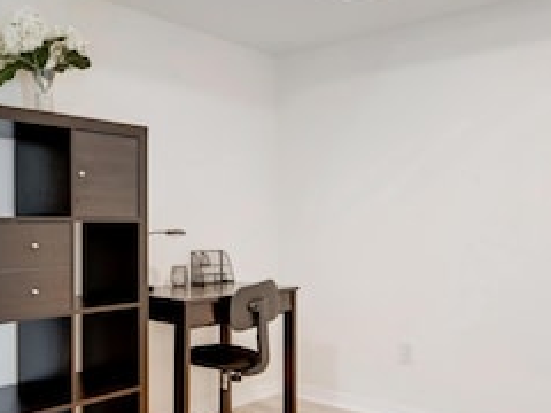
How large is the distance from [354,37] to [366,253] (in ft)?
4.34

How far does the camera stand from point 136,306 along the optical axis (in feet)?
9.13

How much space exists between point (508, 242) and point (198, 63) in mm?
1930

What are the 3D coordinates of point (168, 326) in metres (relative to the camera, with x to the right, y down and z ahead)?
(-0.59, 0.66, 3.53)

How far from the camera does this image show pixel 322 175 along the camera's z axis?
4368mm

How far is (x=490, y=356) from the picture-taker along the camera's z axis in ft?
12.4

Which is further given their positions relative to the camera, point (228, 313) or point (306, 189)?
point (306, 189)

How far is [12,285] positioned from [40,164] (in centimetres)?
61

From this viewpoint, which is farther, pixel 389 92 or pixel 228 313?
pixel 389 92

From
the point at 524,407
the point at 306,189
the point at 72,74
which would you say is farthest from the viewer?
the point at 306,189

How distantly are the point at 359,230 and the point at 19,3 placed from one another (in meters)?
2.40

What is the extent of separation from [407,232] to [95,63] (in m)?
2.04

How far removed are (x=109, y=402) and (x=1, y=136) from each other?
1.29 metres

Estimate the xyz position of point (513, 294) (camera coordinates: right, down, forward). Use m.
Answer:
(1.18, 0.47, 3.74)

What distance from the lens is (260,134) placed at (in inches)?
173

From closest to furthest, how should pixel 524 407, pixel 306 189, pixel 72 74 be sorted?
pixel 72 74 → pixel 524 407 → pixel 306 189

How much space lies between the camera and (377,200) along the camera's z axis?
13.7ft

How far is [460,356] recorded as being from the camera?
12.6 feet

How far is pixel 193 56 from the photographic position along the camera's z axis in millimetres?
3836

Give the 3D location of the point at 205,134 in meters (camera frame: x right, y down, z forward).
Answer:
(-0.43, -0.42, 3.90)

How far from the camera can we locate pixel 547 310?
12.0 ft

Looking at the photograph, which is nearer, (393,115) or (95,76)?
(95,76)

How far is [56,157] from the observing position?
259 centimetres
